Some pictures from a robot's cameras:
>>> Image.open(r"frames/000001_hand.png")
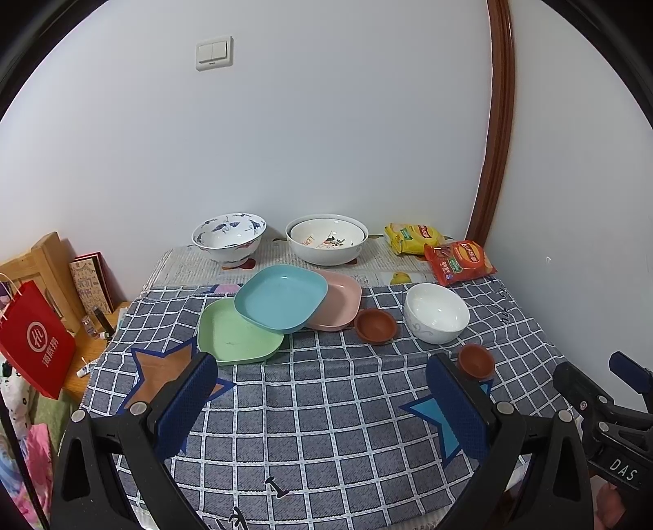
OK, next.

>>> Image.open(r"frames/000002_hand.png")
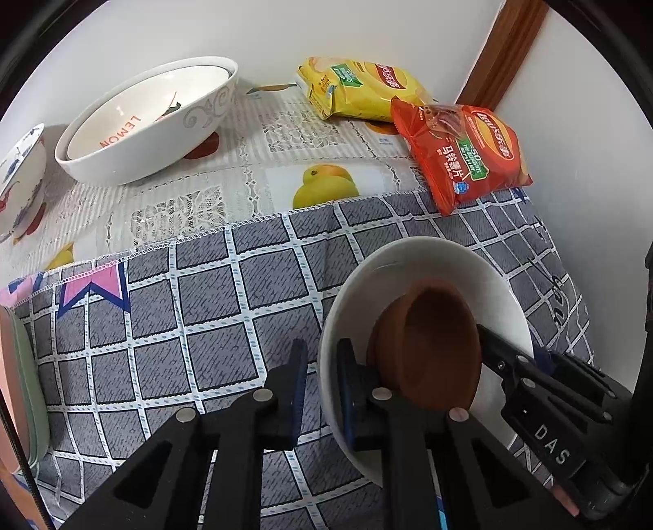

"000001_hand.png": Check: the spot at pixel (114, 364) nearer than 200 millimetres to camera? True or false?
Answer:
False
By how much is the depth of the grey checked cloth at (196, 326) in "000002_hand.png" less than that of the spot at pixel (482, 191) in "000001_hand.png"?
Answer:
528 millimetres
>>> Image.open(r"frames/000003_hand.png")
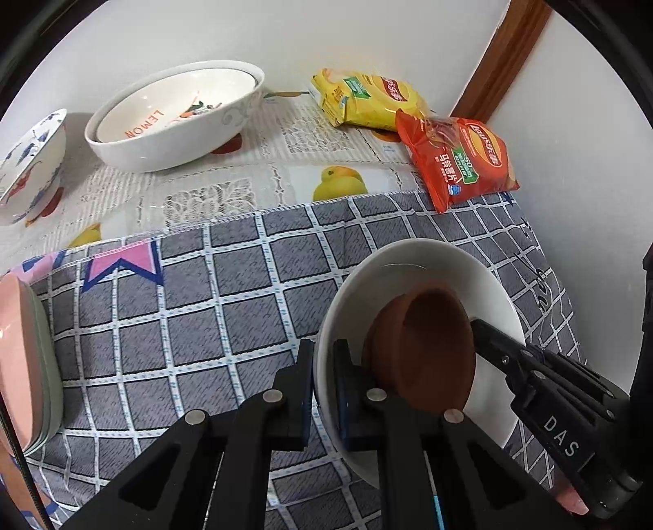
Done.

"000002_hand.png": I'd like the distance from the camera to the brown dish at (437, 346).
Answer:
~123 millimetres
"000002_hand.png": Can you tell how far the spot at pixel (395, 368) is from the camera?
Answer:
~86 millimetres
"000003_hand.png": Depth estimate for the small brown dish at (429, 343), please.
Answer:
~123 millimetres
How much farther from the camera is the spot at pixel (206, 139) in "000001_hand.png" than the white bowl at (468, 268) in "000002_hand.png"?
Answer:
379 millimetres
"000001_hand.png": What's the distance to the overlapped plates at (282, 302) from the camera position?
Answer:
~428 millimetres
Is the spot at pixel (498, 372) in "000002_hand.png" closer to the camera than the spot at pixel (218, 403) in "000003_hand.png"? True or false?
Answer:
True
